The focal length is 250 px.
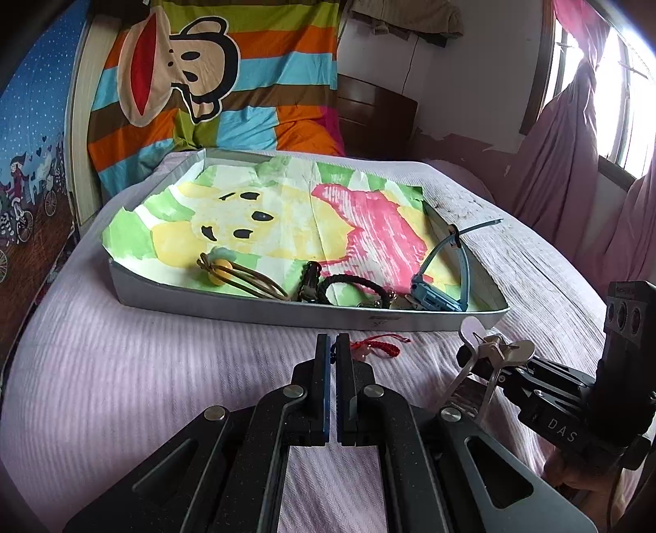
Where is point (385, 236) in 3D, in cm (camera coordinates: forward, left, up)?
(30.1, -6.8, 4.9)

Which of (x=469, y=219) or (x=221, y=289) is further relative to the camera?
(x=469, y=219)

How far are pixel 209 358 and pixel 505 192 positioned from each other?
1.30 m

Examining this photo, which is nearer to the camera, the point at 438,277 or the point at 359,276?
the point at 359,276

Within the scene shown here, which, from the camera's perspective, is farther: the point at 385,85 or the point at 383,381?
the point at 385,85

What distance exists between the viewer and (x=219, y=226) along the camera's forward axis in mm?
215

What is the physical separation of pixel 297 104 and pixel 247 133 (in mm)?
349

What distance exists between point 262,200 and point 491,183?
4.031ft

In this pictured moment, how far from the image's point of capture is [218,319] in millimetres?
143

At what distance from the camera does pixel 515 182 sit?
0.88 meters

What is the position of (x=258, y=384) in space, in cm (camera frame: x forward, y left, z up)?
(12.1, 3.7, -5.7)

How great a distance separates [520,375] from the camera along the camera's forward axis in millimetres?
105

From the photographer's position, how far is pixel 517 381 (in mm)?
105

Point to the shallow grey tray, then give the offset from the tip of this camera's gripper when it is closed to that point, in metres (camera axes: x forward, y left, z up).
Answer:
(263, 308), offset (0.008, 0.037, 0.017)

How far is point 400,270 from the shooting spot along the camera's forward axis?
250 mm

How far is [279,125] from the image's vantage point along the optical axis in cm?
100.2

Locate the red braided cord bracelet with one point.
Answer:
(381, 347)

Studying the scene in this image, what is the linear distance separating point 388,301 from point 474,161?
1357 mm

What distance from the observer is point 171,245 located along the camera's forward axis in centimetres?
17.0
